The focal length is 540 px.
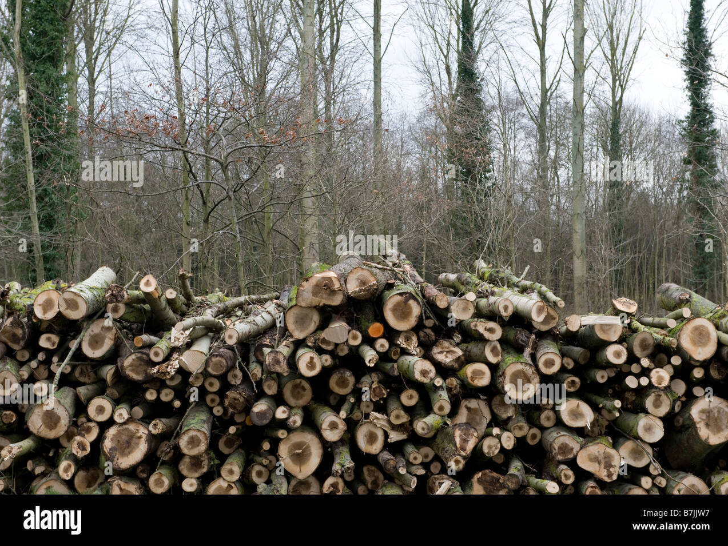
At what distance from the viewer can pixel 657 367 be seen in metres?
4.66

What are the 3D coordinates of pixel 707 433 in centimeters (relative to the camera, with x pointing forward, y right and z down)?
(440, 281, 131)

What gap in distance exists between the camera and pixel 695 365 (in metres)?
4.54

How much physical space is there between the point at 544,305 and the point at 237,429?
2.82 m

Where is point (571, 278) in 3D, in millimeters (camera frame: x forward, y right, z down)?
(21180, 8130, 202)

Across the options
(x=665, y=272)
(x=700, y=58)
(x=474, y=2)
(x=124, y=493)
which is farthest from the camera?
(x=665, y=272)

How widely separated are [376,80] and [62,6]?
29.3 ft

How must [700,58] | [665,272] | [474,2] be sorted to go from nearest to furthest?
1. [700,58]
2. [474,2]
3. [665,272]

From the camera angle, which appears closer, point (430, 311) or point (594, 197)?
point (430, 311)

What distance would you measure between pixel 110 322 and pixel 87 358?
1.70 feet

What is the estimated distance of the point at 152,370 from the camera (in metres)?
4.36

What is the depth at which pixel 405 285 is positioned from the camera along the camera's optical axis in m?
4.81

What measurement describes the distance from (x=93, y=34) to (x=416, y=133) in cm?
1283

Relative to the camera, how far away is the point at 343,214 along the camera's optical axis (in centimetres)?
1175

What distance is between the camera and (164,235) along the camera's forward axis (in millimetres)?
16670

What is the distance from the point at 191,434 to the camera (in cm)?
426

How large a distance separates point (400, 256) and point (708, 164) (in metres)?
18.9

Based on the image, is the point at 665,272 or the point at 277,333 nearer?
the point at 277,333

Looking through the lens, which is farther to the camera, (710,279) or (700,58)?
(710,279)

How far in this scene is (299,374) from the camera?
454 cm

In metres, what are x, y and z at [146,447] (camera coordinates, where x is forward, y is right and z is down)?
(4.31, -1.73, 1.39)

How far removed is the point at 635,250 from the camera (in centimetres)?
2547

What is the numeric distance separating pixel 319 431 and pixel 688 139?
69.8 ft
